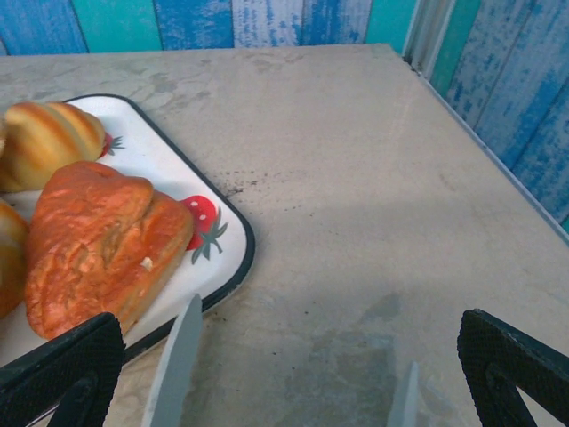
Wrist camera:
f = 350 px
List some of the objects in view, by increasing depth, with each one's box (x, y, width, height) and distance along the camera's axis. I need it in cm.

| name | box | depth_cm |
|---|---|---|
| orange-brown bread | [25, 161, 168, 178] | 19.3 |
| yellow striped bread roll | [0, 199, 28, 119] | 20.1 |
| white strawberry tray | [0, 94, 255, 273] | 23.2 |
| yellow striped bread roll | [0, 101, 105, 91] | 24.7 |

